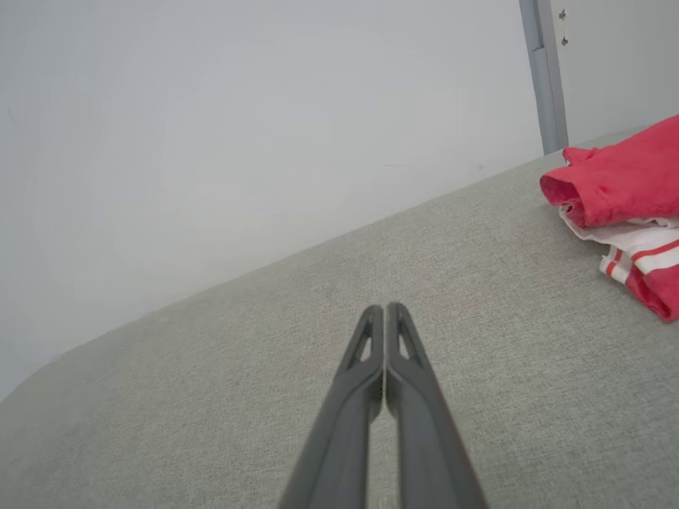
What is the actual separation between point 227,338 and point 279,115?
1.249ft

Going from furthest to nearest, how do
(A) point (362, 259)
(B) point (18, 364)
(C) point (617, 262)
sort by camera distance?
(B) point (18, 364), (A) point (362, 259), (C) point (617, 262)

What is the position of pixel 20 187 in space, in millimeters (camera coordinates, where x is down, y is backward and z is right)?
(-115, -658, -551)

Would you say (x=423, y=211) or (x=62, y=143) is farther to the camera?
(x=62, y=143)

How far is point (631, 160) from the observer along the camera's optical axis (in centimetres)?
21.5

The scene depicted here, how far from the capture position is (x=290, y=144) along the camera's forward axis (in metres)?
0.604

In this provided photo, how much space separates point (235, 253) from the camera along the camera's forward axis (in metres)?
0.696

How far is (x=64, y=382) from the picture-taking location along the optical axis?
1.526 feet

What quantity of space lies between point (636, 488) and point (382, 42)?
0.581 m

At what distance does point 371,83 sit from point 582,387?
20.47 inches

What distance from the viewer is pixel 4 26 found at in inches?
21.37

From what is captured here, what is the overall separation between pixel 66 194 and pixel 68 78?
0.630ft

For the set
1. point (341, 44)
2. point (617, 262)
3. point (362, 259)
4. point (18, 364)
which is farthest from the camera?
point (18, 364)

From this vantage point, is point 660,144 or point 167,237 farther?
point 167,237

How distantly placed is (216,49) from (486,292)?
52.9 centimetres

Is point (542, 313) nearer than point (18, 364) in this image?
Yes

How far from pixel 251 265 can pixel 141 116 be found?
29.6cm

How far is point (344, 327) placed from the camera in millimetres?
282

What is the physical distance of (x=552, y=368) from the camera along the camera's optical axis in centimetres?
17.6

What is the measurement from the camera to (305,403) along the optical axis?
0.774 ft

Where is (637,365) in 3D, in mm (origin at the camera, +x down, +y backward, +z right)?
(56, -157, 151)

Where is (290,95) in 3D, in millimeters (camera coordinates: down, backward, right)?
(-246, -571, -74)

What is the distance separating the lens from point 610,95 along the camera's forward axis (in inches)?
22.88
